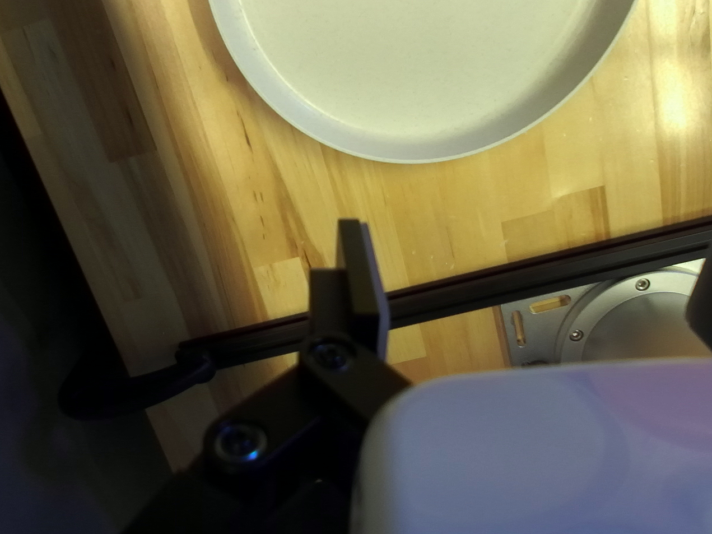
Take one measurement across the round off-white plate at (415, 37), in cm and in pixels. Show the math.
True size ≈ 22.3 cm
Edge pixels: (227, 45), (610, 45)
Apparent size = 610 - 227 = 383 px
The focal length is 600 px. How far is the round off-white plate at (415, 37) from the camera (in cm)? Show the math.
Distance = focal length * true size / apparent size = 600 * 22.3 / 383 = 34.9 cm
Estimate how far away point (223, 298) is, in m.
0.43
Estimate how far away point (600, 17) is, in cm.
34.8
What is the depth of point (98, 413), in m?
0.44
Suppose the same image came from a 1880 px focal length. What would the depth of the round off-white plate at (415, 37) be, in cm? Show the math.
Distance = focal length * true size / apparent size = 1880 * 22.3 / 383 = 109.5 cm
